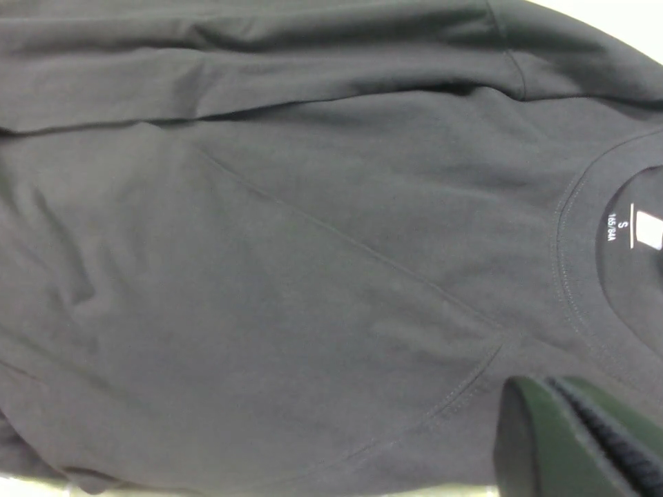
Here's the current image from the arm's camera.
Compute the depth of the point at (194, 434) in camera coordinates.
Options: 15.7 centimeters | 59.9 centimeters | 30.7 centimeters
30.7 centimeters
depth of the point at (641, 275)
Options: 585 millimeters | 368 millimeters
368 millimeters
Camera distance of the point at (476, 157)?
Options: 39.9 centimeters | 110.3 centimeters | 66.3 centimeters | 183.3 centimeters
39.9 centimeters
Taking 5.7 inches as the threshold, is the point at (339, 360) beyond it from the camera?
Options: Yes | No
Yes
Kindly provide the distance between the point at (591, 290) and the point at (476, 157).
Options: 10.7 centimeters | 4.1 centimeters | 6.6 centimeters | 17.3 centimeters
10.7 centimeters
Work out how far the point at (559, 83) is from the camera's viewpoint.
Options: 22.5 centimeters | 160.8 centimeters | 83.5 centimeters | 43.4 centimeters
43.4 centimeters
